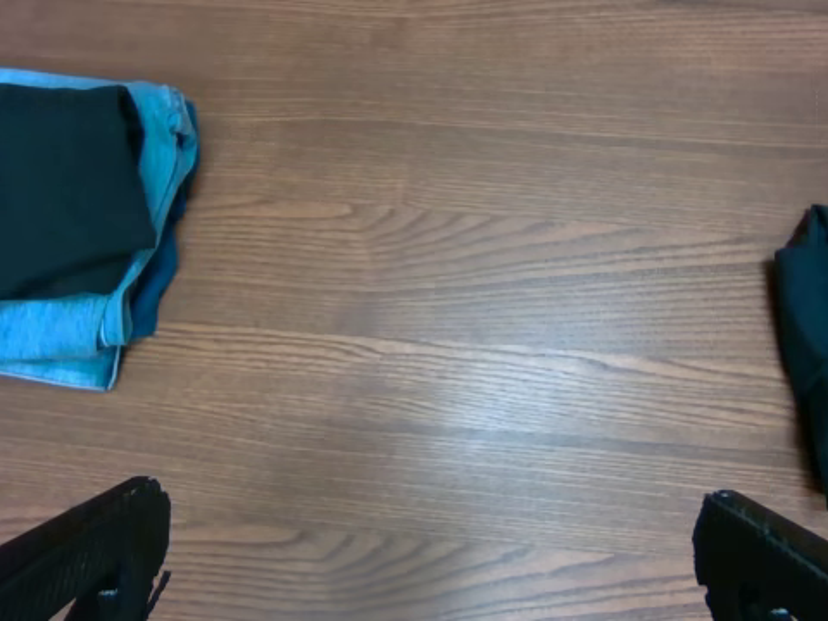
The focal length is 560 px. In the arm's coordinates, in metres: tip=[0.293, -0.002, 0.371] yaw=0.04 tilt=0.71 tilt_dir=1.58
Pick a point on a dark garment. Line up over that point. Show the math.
Dark garment: at (18, 221)
Where the gripper would land: (419, 466)
Offset right in the picture ≈ -0.292 m
Offset up in the picture ≈ 0.167 m
Picture right, in the arm's axes = (cos(yaw), sin(yaw)) = (cos(0.04), sin(0.04)) = (0.999, 0.040)
Picture up, in the arm's axes = (-sin(yaw), cos(yaw)) = (-0.040, 0.999)
Move = offset right × picture right + offset up × picture up = -0.292 × (0.999, 0.040) + 0.167 × (-0.040, 0.999) = (-0.298, 0.155) m
New position = tip + move = (0.293, -0.002) + (-0.298, 0.155) = (-0.005, 0.153) m
Distance to move = √((-0.298)² + 0.155²) = 0.336 m
Lined up before moving (within 0.02 m)? 0.336 ≥ 0.02, so no
